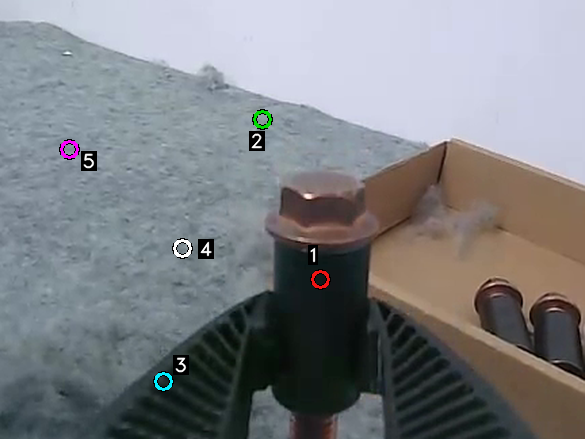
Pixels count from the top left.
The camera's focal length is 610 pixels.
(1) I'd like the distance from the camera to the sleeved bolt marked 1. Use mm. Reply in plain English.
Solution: The camera is 114 millimetres from the sleeved bolt marked 1.
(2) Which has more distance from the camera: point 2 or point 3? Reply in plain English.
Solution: Point 2, by depth.
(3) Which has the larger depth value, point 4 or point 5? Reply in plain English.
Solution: Point 5 is the more distant one.
